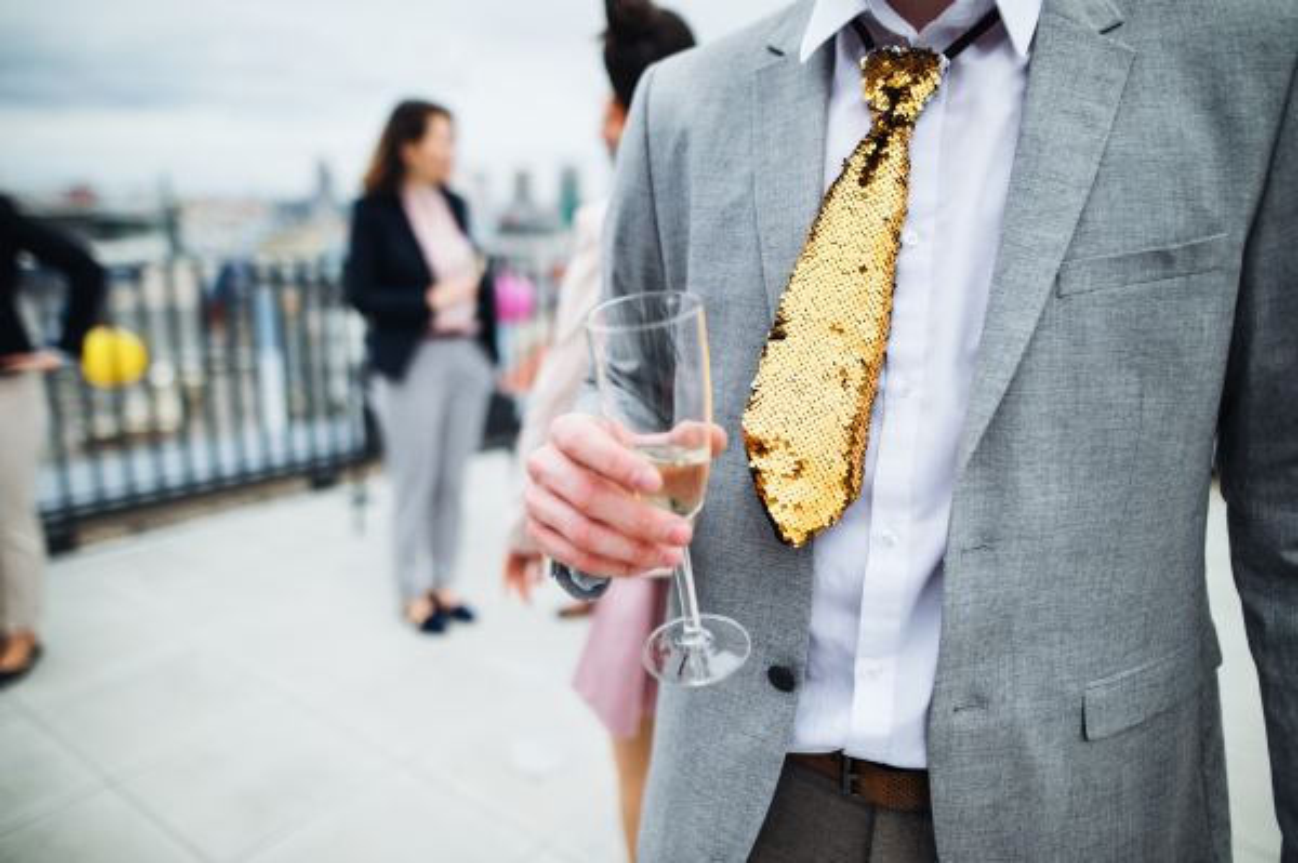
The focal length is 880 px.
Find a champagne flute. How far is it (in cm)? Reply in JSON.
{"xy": [669, 442], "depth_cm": 53.9}
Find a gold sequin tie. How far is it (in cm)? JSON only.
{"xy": [836, 316], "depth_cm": 60.2}
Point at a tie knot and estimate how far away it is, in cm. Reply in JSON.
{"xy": [901, 83], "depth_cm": 62.4}
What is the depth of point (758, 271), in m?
0.657
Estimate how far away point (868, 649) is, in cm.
63.6
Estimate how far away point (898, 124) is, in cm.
61.7
